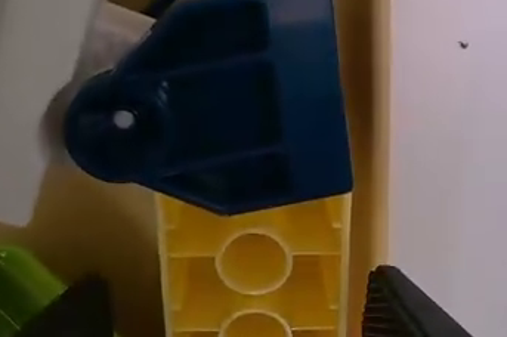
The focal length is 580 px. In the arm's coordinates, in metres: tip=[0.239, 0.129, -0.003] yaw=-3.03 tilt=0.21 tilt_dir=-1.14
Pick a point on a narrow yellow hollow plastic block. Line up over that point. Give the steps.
Narrow yellow hollow plastic block: pixel (256, 303)
Spot straight below the gripper: (242, 285)
Error right in the image ≈ 0.003 m
Error up in the image ≈ -0.004 m
Image right, in the arm's axes = (cos(yaw), sin(yaw)) = (cos(-3.03), sin(-3.03)) = (-0.994, -0.111)
Image up, in the arm's axes = (-sin(yaw), cos(yaw)) = (0.111, -0.994)
Move = error right · image right + error up · image up = 0.003 · (-0.994, -0.111) + (-0.004) · (0.111, -0.994) = (-0.003, 0.004) m
Target = tip + move = (0.239, 0.129) + (-0.003, 0.004) = (0.236, 0.133) m
Length of the move = √((-0.003)² + 0.004²) = 0.005 m
Lined up already (within 0.02 m)? 0.005 < 0.02, so yes
